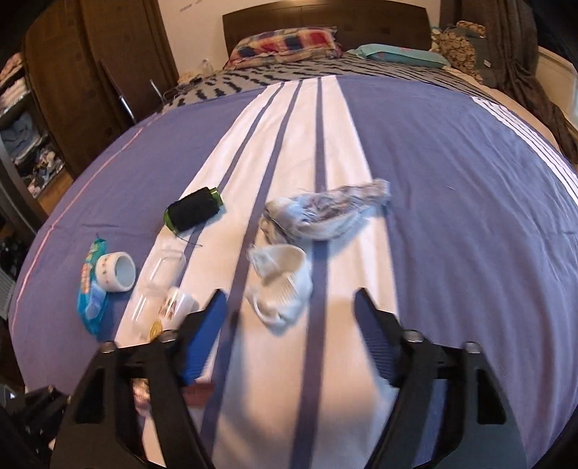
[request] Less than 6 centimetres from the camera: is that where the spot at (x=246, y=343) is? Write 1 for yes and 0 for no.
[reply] 0
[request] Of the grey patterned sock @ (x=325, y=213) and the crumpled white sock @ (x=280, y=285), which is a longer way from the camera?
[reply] The grey patterned sock.
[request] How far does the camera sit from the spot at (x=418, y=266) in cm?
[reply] 12.4 centimetres.
